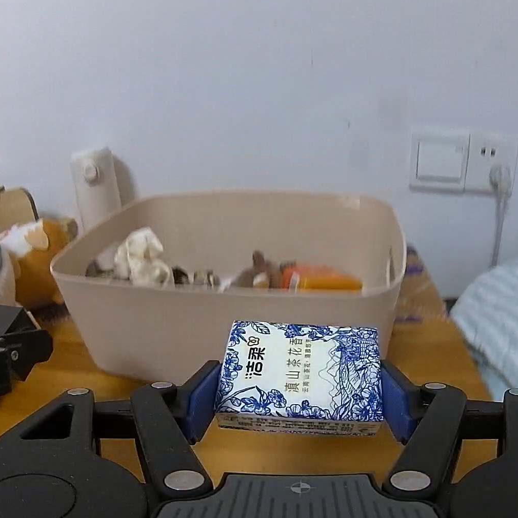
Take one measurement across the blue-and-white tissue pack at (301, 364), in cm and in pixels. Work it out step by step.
True size: about 3.9 cm
Endpoints: (298, 433), (304, 324)
Size in the image = sqrt((304 - 298)^2 + (433 - 324)^2) = 109 px
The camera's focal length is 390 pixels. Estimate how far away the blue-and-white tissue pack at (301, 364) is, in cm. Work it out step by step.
Distance from the camera = focal length * true size / size in the image = 390 * 3.9 / 109 = 14.0 cm
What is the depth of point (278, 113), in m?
0.484
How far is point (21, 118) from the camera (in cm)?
46.7
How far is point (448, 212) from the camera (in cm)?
54.7
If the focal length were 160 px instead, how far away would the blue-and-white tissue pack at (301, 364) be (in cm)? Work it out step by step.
Distance from the camera = focal length * true size / size in the image = 160 * 3.9 / 109 = 5.7 cm
